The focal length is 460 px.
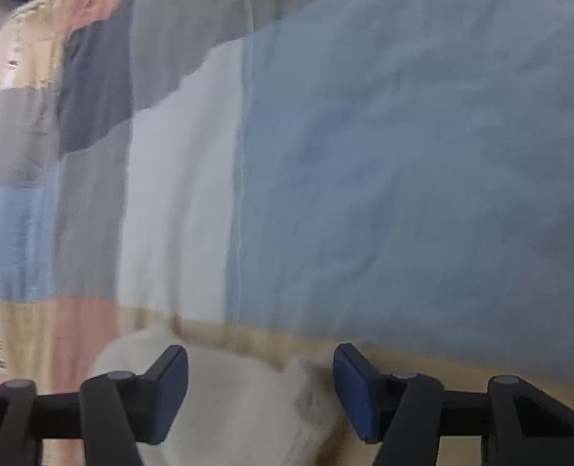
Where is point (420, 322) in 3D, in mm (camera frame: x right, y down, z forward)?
(46, 31, 153)

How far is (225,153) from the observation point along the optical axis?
0.253 m

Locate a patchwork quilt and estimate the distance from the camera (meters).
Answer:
(438, 141), 0.155 meters

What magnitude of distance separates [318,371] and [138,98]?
0.296m

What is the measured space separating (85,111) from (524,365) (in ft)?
1.602

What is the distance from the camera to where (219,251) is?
0.815 ft

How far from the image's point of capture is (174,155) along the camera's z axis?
302 millimetres

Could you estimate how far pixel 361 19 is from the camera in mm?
186

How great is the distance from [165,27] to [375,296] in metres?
0.284

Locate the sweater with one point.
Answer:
(244, 410)

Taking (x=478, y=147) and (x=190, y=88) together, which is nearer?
(x=478, y=147)

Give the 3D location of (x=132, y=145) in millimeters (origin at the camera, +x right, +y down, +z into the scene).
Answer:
(-127, -73, 366)

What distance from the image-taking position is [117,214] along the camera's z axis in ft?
1.221

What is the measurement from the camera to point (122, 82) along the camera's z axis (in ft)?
1.326

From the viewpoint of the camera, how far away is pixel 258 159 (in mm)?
232

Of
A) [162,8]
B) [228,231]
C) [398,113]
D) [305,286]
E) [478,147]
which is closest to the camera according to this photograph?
[478,147]

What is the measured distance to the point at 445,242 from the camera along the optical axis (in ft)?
0.492

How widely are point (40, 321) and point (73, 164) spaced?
0.219 m

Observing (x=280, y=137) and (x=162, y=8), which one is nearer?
(x=280, y=137)
